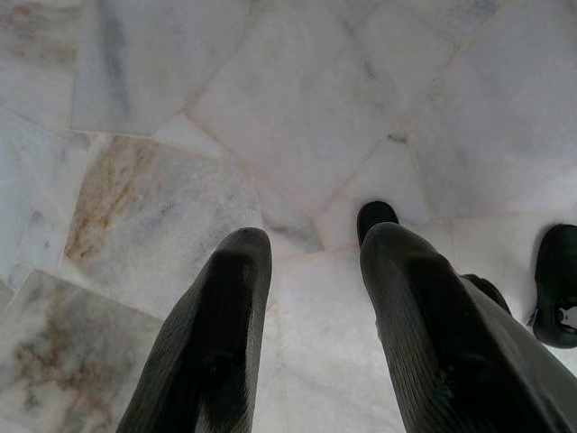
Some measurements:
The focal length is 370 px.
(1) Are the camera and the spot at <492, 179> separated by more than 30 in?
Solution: no
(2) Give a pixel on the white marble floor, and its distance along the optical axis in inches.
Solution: <297, 100>, 25.9 in
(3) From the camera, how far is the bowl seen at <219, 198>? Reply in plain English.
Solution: The camera can't see the bowl from here.
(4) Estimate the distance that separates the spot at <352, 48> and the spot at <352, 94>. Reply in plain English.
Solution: The 3D distance between the spot at <352, 48> and the spot at <352, 94> comes to 3.2 in.
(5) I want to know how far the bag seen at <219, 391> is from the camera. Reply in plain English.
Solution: I don't see the bag anywhere in the frame.
